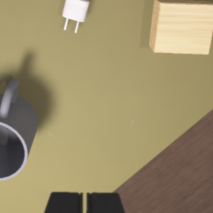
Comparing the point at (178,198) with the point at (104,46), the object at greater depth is the point at (178,198).
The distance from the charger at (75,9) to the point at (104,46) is 6.0cm.
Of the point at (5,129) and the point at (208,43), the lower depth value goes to the point at (208,43).
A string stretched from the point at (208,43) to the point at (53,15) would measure 17.6cm.
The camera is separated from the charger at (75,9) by 36.4cm.
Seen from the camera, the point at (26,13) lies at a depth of 38.3cm.
